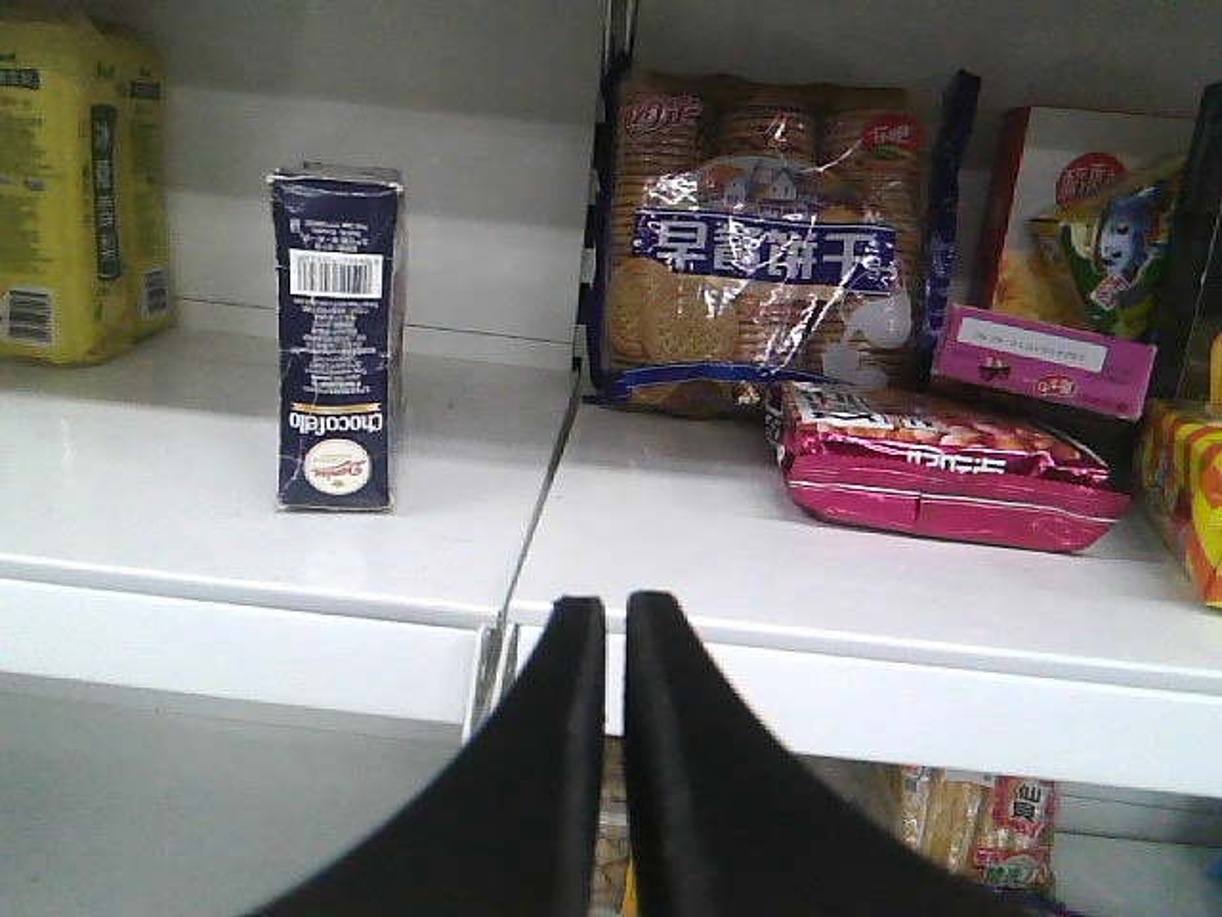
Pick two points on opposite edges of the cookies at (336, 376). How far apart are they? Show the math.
True size: about 12.5 cm
Endpoints: (336, 169), (336, 511)
Size in the image = 511 - 169 = 342 px
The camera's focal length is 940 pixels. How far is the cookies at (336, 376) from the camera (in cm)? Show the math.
Depth = focal length * true size / size in the image = 940 * 12.5 / 342 = 34.4 cm
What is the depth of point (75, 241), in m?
0.49
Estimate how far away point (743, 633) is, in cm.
28.7
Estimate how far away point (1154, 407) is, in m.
0.42
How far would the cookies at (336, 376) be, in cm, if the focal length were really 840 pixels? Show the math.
Depth = focal length * true size / size in the image = 840 * 12.5 / 342 = 30.7 cm
